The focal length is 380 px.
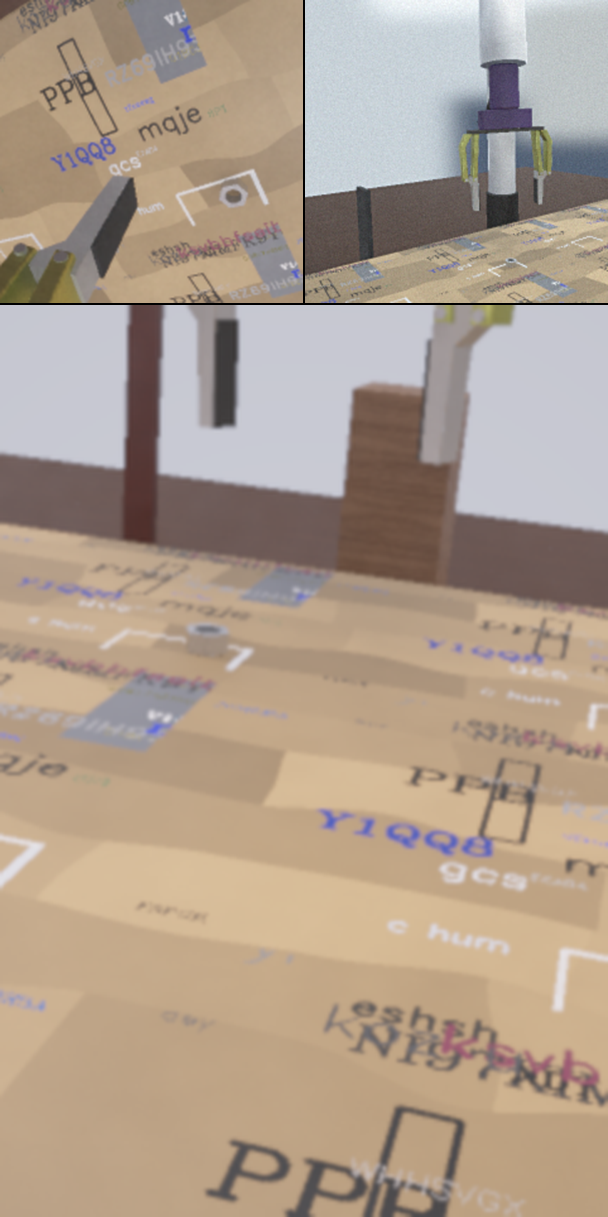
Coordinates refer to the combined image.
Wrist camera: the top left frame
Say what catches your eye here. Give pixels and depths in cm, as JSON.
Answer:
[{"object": "nut", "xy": [233, 198], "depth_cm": 23.4}]

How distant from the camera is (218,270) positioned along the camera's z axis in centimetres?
27.0

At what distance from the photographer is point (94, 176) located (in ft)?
0.842

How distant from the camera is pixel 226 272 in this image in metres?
0.270

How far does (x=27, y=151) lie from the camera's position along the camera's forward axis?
263 millimetres

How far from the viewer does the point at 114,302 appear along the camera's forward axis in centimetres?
31.7
